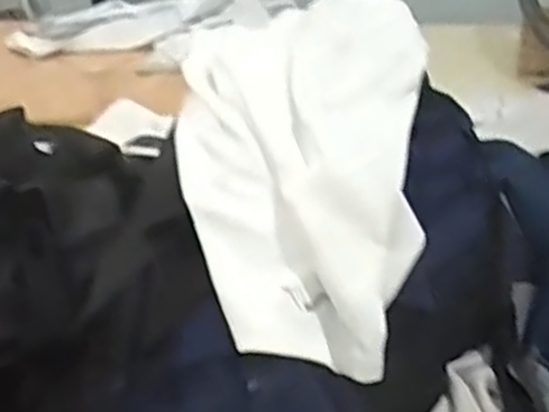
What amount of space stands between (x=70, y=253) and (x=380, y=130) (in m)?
0.363

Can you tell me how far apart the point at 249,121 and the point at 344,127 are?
90 millimetres

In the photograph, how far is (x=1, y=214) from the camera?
2.925 feet

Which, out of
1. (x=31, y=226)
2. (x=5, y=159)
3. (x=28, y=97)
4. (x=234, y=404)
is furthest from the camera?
(x=28, y=97)

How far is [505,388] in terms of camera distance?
782mm

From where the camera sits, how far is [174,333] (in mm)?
711

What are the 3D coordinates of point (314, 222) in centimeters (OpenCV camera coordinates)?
(3.5, 1.5, 70.8)

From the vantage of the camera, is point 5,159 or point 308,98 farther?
point 5,159

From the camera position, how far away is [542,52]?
68.74 inches

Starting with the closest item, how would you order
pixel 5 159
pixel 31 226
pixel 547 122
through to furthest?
pixel 31 226 < pixel 5 159 < pixel 547 122

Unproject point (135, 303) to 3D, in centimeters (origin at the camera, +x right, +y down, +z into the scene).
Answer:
(-13.0, 9.1, 75.2)

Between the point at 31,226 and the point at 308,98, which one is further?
the point at 31,226

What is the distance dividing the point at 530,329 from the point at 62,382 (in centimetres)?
47.1

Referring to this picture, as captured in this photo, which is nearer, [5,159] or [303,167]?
[303,167]

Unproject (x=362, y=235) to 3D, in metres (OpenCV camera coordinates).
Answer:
(0.078, 0.026, 0.726)

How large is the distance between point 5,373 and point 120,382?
0.188 m

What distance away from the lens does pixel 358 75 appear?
0.793 metres

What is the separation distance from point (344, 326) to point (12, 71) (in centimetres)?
177.8

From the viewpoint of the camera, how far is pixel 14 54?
2338 millimetres

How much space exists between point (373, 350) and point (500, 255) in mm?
242

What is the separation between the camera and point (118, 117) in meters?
1.690

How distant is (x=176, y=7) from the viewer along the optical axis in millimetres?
2317

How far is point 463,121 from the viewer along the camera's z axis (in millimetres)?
857
